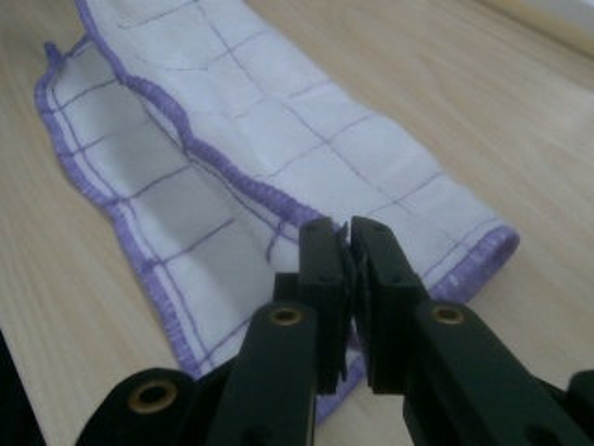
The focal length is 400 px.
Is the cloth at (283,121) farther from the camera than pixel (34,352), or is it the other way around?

the cloth at (283,121)

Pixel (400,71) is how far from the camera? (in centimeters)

24.1 cm

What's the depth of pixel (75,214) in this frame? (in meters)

0.196 m

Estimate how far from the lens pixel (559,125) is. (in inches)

8.4 in

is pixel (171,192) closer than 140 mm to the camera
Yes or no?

no

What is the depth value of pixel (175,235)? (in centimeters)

18.4 cm

